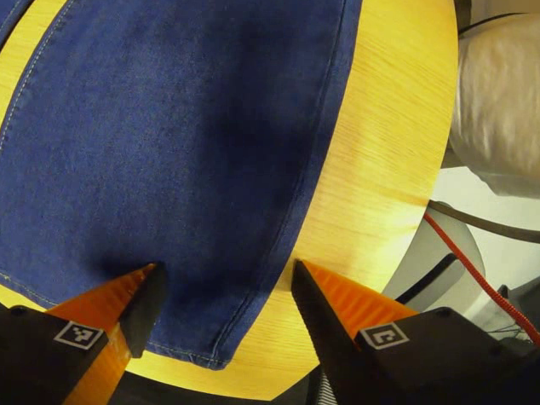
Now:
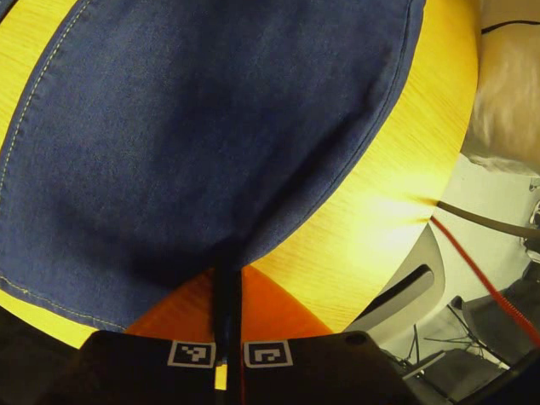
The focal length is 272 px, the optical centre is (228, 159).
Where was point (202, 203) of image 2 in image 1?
[170, 193]
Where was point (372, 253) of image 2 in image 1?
[368, 238]
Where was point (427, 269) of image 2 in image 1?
[454, 259]
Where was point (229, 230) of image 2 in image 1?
[200, 219]
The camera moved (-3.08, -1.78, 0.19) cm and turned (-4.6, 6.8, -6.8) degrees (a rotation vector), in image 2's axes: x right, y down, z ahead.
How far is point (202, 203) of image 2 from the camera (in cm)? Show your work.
Match in image 1: (170, 193)
Lens distortion: too large to triangulate
Depth ≈ 11.7 cm
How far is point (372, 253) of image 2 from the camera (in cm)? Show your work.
Match in image 1: (368, 238)
Lens distortion: too large to triangulate
Depth ≈ 13.3 cm
